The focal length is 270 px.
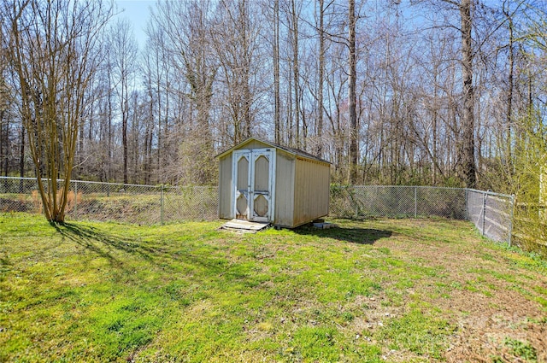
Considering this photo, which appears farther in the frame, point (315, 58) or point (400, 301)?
point (315, 58)

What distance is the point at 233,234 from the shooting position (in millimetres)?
6492

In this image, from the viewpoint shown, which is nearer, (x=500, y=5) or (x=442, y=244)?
(x=442, y=244)

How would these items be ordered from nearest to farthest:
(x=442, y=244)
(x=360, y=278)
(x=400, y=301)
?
(x=400, y=301), (x=360, y=278), (x=442, y=244)

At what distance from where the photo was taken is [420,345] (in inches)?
95.1

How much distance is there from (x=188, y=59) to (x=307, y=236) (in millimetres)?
10028

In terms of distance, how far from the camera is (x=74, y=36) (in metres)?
6.48

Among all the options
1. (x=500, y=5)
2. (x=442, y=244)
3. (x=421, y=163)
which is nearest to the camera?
(x=442, y=244)

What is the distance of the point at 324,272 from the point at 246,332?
1830 mm

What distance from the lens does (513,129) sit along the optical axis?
5477 millimetres

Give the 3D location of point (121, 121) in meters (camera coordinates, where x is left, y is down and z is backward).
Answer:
(12.76, -5.03, -22.58)

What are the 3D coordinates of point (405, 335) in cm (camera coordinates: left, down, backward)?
(-127, 148, -258)

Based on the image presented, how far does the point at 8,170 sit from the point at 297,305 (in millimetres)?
27931

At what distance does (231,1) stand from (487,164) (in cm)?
1223

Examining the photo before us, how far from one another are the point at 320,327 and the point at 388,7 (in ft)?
41.1

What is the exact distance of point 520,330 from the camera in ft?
8.64

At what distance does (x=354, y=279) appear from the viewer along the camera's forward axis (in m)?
3.87

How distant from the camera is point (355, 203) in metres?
10.7

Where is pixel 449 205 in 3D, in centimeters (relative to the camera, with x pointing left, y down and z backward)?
(-683, 93, -1044)

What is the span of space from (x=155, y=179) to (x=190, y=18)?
9.66 m

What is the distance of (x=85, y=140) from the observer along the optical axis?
22.2m

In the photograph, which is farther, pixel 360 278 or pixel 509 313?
pixel 360 278

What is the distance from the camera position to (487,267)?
4527 mm
